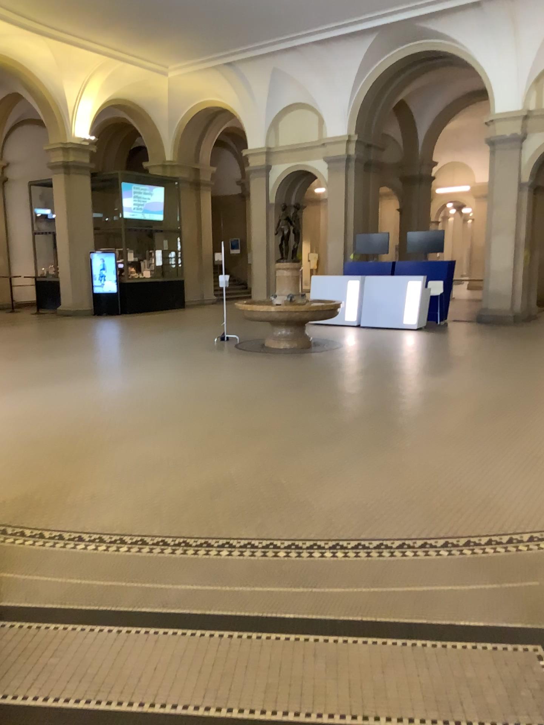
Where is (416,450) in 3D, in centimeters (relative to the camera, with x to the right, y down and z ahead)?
(118, 77, 482)

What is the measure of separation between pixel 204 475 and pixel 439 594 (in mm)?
2020

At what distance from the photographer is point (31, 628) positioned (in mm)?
2553

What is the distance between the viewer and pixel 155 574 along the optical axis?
301 centimetres

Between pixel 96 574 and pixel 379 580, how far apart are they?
1.42m

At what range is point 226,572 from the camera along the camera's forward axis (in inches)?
119

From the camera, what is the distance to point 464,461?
14.9 feet

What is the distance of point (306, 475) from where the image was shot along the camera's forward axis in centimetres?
432

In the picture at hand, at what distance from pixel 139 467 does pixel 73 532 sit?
109 cm

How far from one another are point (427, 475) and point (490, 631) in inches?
70.3

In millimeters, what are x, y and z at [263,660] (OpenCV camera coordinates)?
(-29, 1203, 2348)

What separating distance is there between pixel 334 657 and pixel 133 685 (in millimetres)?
776

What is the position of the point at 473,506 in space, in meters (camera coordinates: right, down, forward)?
(1.27, 0.96, 3.74)

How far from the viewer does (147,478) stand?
4305mm

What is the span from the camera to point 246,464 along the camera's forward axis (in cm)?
457

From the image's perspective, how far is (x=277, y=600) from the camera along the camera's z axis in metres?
2.76

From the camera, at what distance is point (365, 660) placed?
7.66 feet
